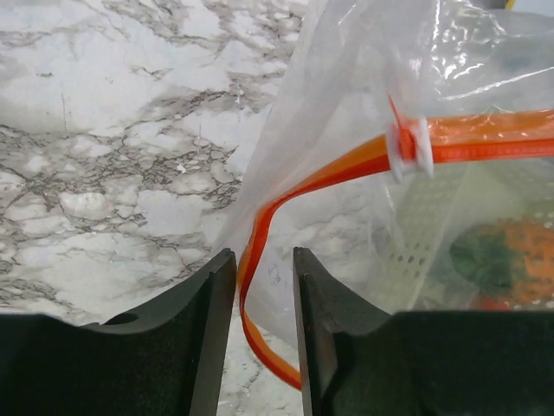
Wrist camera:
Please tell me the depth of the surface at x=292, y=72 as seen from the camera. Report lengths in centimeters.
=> 35.0
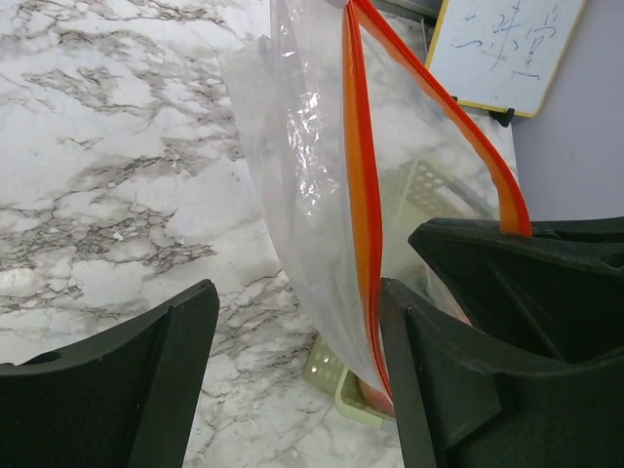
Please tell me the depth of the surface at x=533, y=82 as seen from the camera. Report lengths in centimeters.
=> 63.5
